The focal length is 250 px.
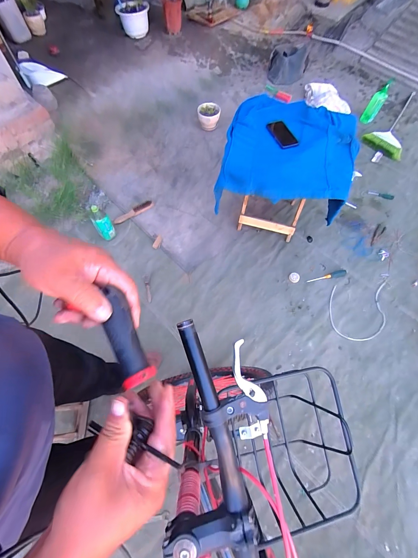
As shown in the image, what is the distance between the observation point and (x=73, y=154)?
171.7 centimetres

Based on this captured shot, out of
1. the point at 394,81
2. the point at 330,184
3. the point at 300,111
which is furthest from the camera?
the point at 394,81

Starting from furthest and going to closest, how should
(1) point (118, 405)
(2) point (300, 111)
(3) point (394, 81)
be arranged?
(3) point (394, 81)
(2) point (300, 111)
(1) point (118, 405)

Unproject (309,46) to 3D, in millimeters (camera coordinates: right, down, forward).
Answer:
(713, -1647, 1812)

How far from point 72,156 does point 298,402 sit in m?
1.971

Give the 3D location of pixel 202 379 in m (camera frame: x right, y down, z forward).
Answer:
(-0.009, 0.126, 0.319)

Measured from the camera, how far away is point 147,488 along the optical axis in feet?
0.699

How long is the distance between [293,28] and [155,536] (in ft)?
9.692

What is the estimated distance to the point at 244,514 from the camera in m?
0.312

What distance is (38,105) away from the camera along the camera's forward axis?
161.1 cm

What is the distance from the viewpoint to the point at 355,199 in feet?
4.804

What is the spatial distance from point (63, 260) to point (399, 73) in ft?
7.817

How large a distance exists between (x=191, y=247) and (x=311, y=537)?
49.67 inches

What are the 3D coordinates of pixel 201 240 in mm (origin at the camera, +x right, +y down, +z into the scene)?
(-41, -212, 1402)

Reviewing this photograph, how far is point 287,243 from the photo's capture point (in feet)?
4.563

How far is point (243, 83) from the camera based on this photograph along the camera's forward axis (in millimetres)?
1929

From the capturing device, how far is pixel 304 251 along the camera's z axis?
1370 millimetres

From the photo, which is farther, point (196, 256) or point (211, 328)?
point (196, 256)

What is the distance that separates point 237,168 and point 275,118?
297 millimetres

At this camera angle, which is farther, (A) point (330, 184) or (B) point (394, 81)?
(B) point (394, 81)

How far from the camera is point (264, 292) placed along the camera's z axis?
50.85 inches

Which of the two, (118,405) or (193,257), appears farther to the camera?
(193,257)

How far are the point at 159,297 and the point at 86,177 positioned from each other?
103.2 centimetres
